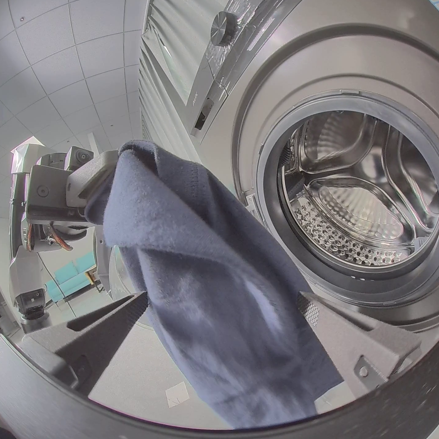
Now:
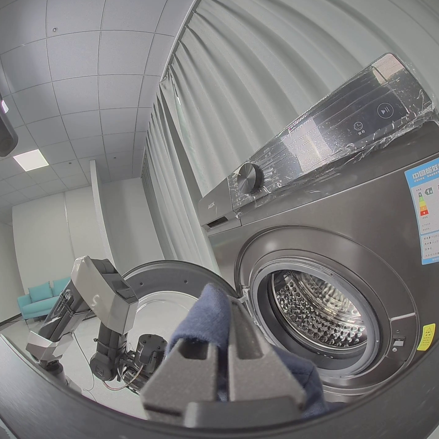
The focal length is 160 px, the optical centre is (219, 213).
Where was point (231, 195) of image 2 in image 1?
[211, 66]
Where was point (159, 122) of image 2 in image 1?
[147, 74]
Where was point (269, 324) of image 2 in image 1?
[285, 239]
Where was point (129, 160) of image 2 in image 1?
[127, 125]
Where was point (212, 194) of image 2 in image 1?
[195, 87]
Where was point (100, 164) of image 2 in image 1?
[99, 135]
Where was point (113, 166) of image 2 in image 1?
[112, 134]
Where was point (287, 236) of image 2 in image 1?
[283, 73]
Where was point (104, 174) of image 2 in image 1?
[105, 145]
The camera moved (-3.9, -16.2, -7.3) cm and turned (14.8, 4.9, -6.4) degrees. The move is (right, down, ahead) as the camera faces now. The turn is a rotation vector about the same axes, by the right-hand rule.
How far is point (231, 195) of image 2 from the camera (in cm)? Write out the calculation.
In image 1: (211, 66)
Lens distortion: too large to triangulate
Estimated depth ≈ 36.6 cm
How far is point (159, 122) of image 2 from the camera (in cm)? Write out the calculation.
In image 1: (147, 74)
Lens distortion: too large to triangulate
Estimated depth ≈ 202.5 cm
